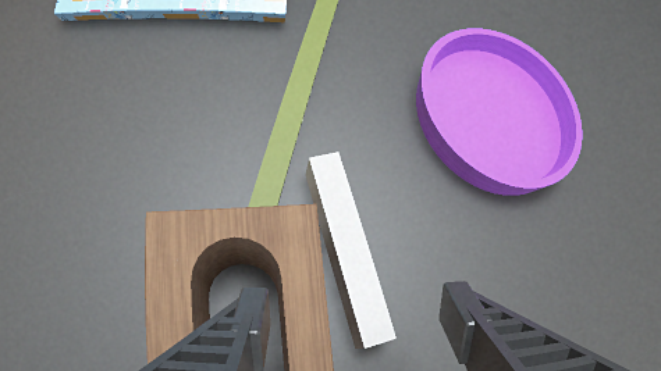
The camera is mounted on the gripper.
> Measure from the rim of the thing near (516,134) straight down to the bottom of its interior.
13 millimeters.
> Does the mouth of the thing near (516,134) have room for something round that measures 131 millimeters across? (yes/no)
No.
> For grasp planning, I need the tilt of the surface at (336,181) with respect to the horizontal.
0 deg.
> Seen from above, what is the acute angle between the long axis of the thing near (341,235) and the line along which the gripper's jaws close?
75 deg.
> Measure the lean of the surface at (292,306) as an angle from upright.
89 deg.
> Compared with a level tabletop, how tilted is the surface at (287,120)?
0 deg.
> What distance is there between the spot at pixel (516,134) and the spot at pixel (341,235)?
120 millimeters.
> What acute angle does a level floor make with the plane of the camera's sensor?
23 deg.
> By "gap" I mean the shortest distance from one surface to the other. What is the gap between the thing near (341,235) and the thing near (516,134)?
50 millimeters.
